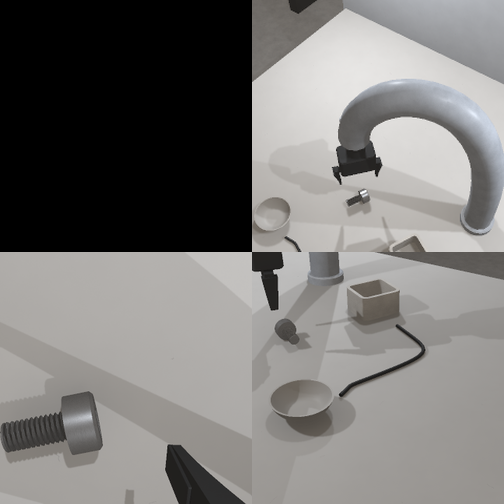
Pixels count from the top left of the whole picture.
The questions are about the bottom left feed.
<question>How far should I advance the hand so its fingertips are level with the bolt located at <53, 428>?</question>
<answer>6.3 centimetres.</answer>
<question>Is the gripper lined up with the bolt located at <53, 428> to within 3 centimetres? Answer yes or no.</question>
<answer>Yes.</answer>
